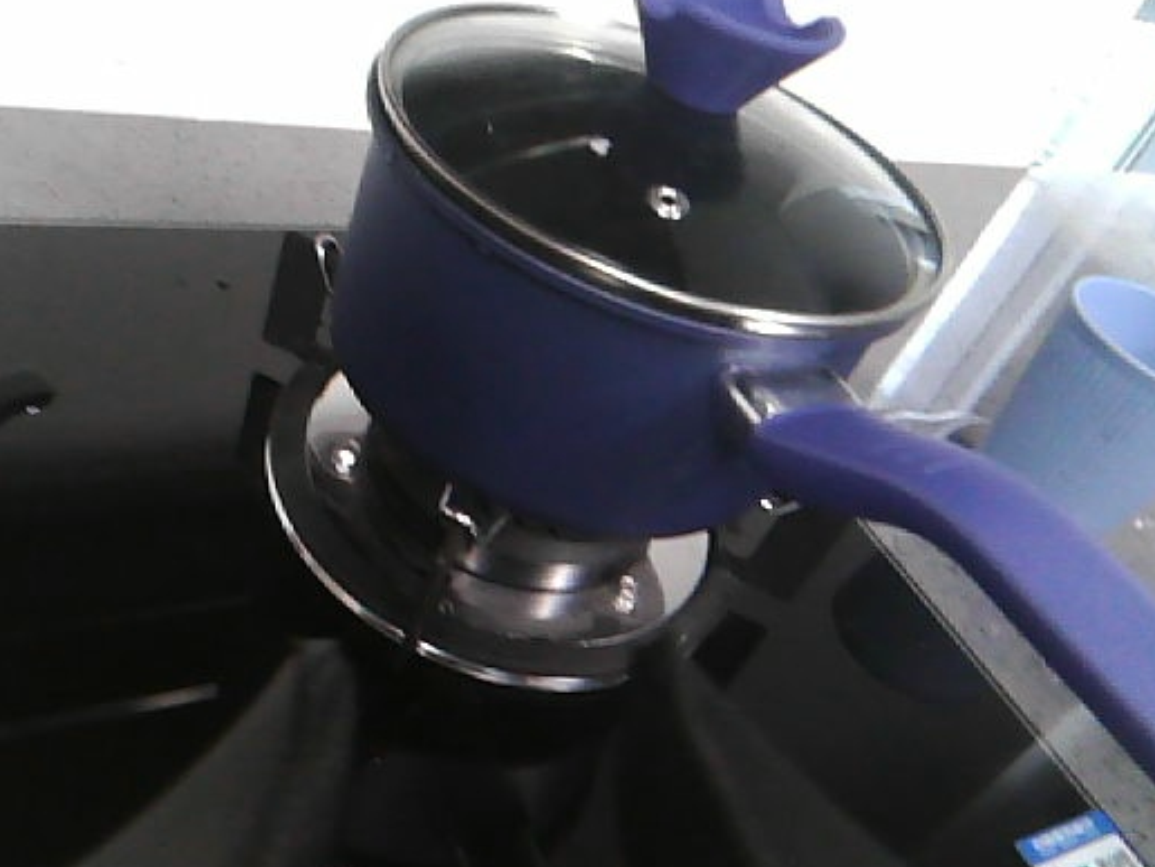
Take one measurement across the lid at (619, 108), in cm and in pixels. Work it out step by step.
Real size: about 16.2 cm
Edge pixels: (396, 34), (927, 211)
Apparent size = sqrt((927 - 396)^2 + (211 - 34)^2) = 560 px
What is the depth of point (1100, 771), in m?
0.40
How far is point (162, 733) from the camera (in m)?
0.30
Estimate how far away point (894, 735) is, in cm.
37.6
